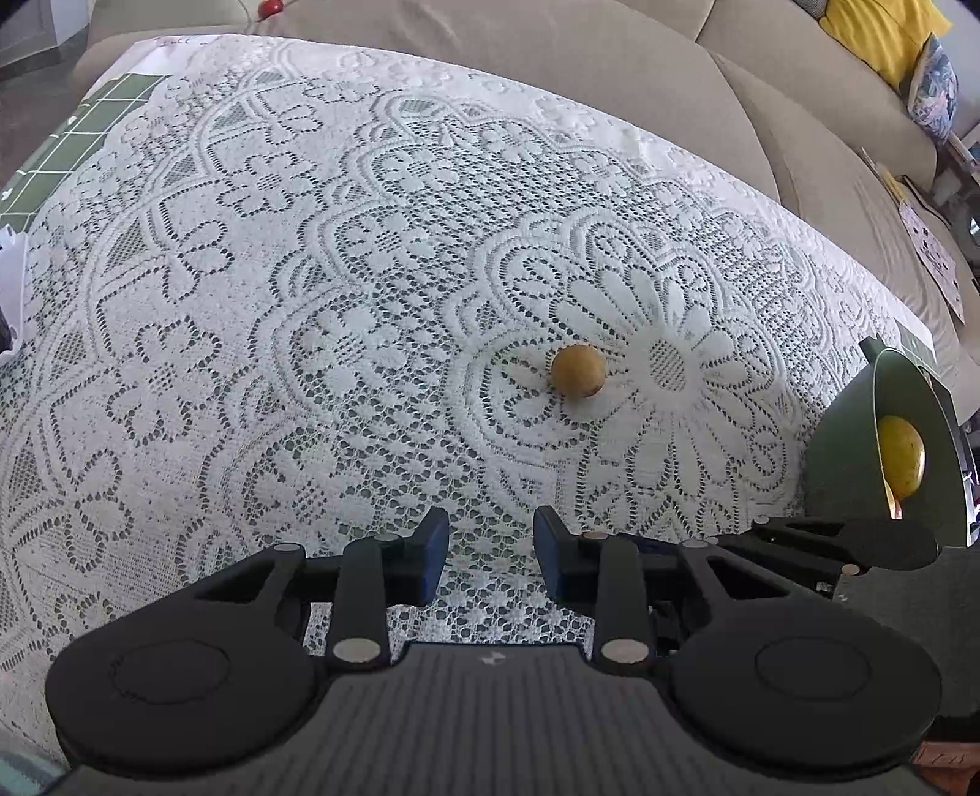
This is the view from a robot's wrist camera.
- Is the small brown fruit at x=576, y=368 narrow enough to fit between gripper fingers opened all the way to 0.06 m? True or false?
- true
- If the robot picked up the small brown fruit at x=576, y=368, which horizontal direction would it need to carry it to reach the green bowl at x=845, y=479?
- right
